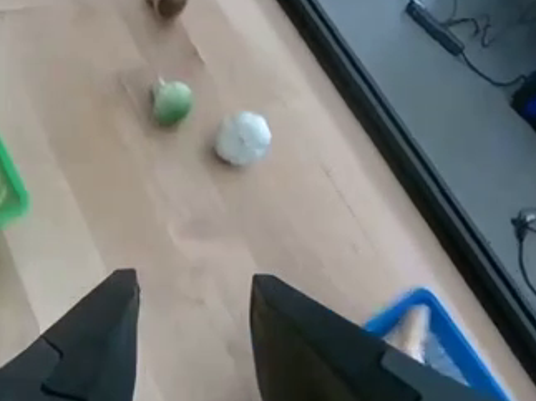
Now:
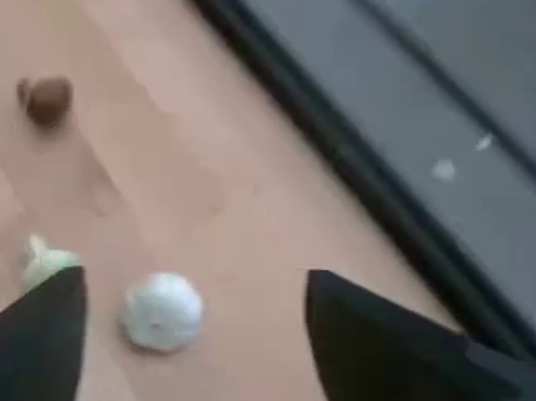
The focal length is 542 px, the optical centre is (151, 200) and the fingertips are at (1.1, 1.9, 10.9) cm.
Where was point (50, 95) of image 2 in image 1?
out of view
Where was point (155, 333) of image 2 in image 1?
[239, 147]
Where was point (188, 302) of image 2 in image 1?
[264, 130]
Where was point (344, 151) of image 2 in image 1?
[357, 82]
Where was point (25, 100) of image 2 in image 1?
out of view
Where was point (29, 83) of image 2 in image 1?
out of view
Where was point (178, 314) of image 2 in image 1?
[258, 134]
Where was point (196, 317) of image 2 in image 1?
[267, 141]
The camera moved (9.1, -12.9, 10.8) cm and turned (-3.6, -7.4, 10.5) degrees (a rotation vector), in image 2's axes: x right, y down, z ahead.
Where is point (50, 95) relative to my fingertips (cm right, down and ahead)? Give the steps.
Same point in image 1: out of view, so can't triangulate
Depth by eye ≈ 27.8 cm
Right of the camera = (x - centre x) · depth / focal length = (50 - 151) · 27.8 / 542 = -5.2 cm
Down from the camera = (y - centre y) · depth / focal length = (95 - 200) · 27.8 / 542 = -5.4 cm
Offset = (right, down, depth) - fingertips = (-5.2, -5.4, 27.8) - (1.1, 1.9, 10.9) = (-6.3, -7.3, 16.9) cm
Between the fingers? no
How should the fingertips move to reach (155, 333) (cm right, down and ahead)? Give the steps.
Same point in image 1: (239, 147)
Lens distortion: small
Without the rotation = (239, 147) rotated by (3.6, 7.4, -10.5) degrees = (299, 88)
Disparity in y = 88 - 333 = -245 px
Pixels from centre = 88 - 200 = -112 px
Depth = (focal length · move down - pixels from centre · move ahead) / disparity = (542 · (-12.9) - (-112) · 10.8) / (-245) = (-6991.8 - (-1209.6)) / (-245) = -5782.2 / (-245) = 23.6 cm
Right of the camera = (x - centre x) · depth / focal length = (155 - 151) · 23.6 / 542 = 0.2 cm
Down from the camera = (y - centre y) · depth / focal length = (333 - 200) · 23.6 / 542 = 5.8 cm
Offset = (right, down, depth) - fingertips = (0.2, 5.8, 23.6) - (1.1, 1.9, 10.9) = (-0.9, 3.9, 12.7) cm
Between the fingers? no
